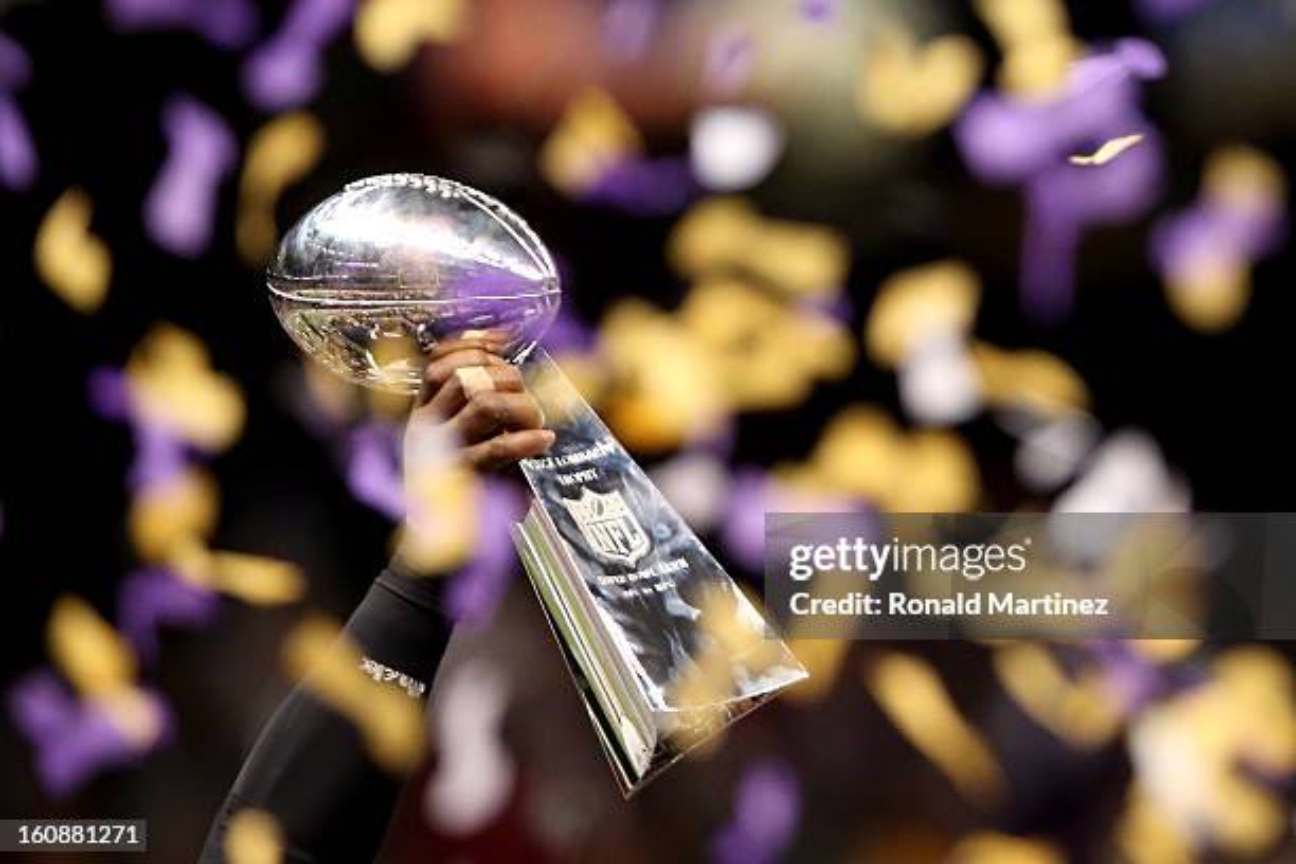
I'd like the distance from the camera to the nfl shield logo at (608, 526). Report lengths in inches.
About 73.7 inches.
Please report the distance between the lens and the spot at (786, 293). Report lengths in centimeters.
About 211.5 centimeters.
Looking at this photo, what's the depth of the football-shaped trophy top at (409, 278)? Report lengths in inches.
About 71.3 inches.
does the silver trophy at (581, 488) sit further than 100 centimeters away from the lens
Yes.
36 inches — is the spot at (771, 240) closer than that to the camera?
No.
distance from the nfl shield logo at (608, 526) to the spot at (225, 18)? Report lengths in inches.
About 25.5 inches.
